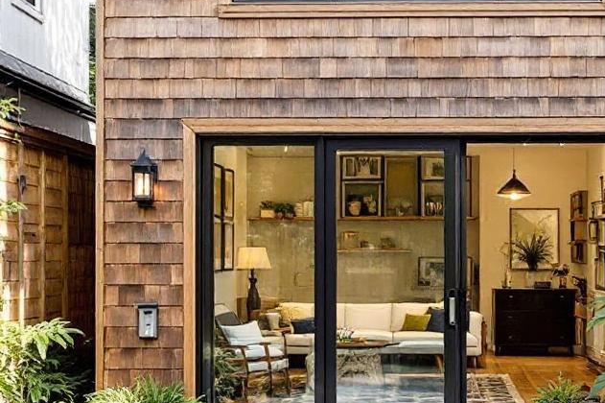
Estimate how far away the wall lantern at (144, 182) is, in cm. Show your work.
Opposite edges: (144, 151), (144, 208)
Actual span ≈ 36.4 cm
Span in pixels = 208 − 151 = 57 px
Focal length ≈ 1140 px
Distance from the camera = focal length × actual span / span in pixels = 1140 × 36.4 / 57 = 728.0 cm
